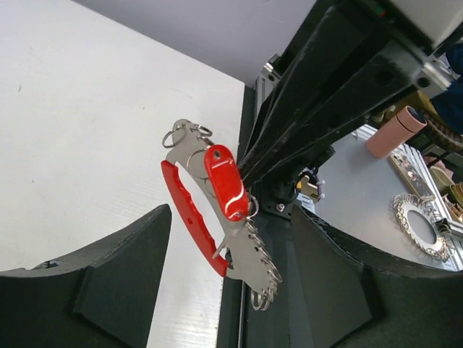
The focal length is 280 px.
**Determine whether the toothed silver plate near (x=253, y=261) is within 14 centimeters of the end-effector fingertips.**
Yes.

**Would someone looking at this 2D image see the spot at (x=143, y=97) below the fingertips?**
No.

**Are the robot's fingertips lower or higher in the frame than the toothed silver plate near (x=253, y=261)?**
Higher.

